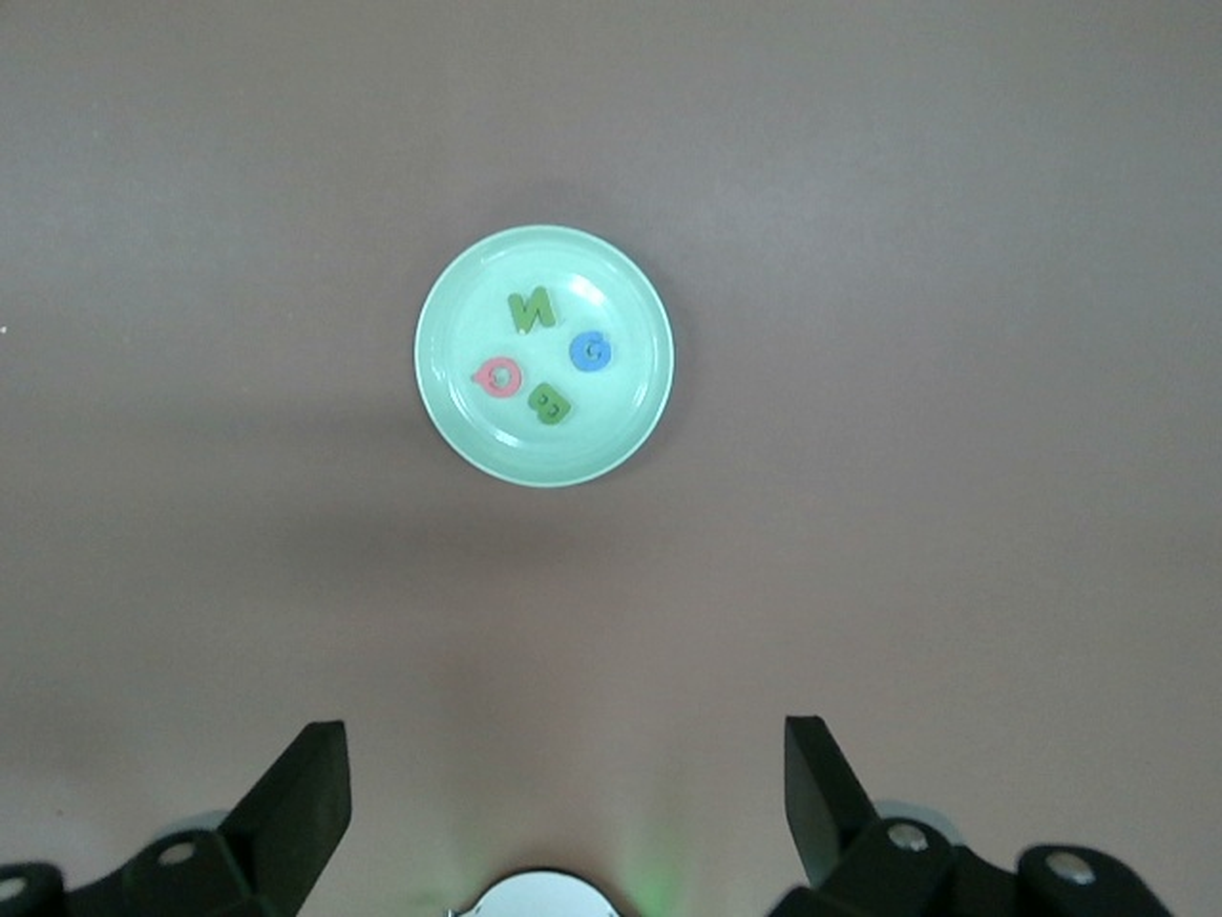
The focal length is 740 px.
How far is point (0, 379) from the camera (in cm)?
60.3
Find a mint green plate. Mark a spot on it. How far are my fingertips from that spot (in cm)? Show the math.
Where the fingertips would meet: at (566, 730), depth ≈ 16.4 cm
Mint green plate: at (545, 344), depth ≈ 58.4 cm
Forward = object depth - fingertip depth = 58.4 - 16.4 = 42.0 cm
Right of the fingertips ≈ -4.5 cm
Down from the fingertips ≈ -15.2 cm
Total distance = √(forward² + right² + down²) = √(42.0² + (-4.5)² + (-15.2)²) = 44.9 cm
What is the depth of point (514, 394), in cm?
59.0
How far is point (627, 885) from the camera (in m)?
0.688
